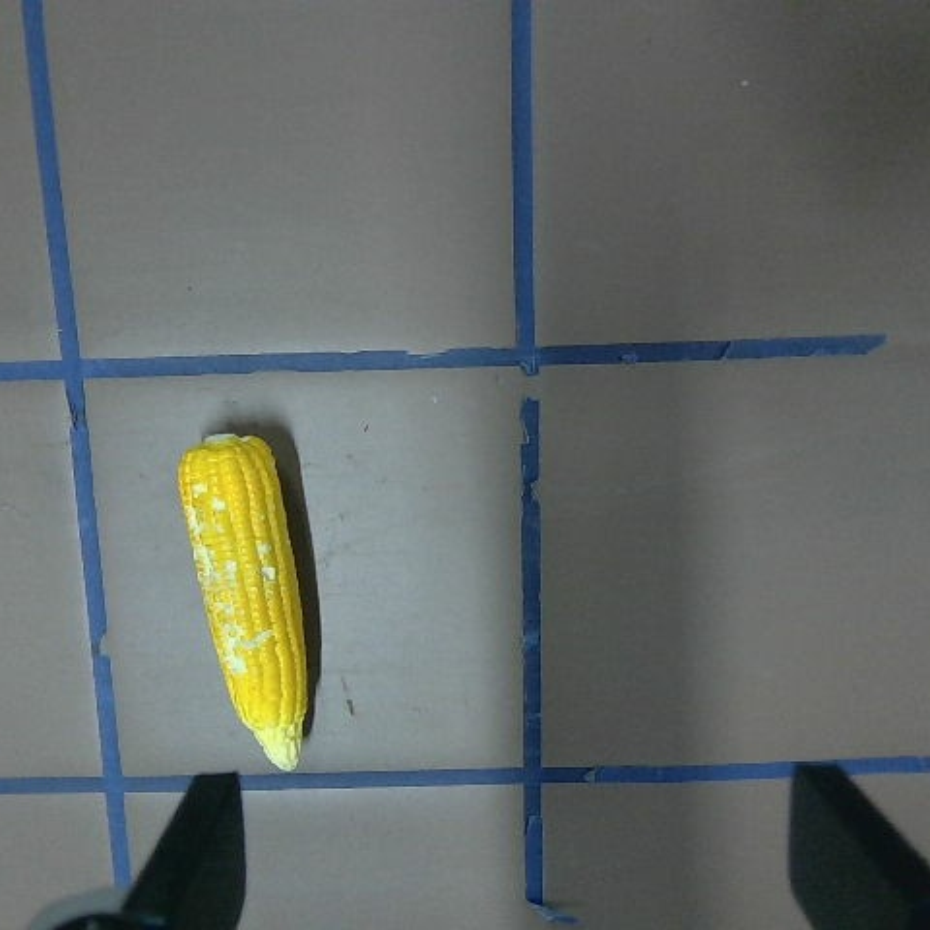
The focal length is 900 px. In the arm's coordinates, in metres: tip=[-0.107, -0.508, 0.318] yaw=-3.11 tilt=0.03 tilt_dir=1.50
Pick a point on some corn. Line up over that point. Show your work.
Corn: pixel (229, 479)
Going straight down, the gripper lands at: (468, 491)
Offset right in the picture ~ -0.117 m
Offset up in the picture ~ 0.016 m
Picture right, in the arm's axes = (cos(yaw), sin(yaw)) = (cos(-3.11), sin(-3.11)) = (-1.000, -0.032)
Picture up, in the arm's axes = (-sin(yaw), cos(yaw)) = (0.032, -1.000)
Move = offset right * picture right + offset up * picture up = -0.117 * (-1.000, -0.032) + 0.016 * (0.032, -1.000) = (0.118, -0.012) m
Target = tip + move = (-0.107, -0.508) + (0.118, -0.012) = (0.011, -0.520) m
Distance to move = sqrt(0.118**2 + (-0.012)**2) = 0.119 m
Lined up before moving (within 0.02 m)? 0.119 >= 0.02, so no
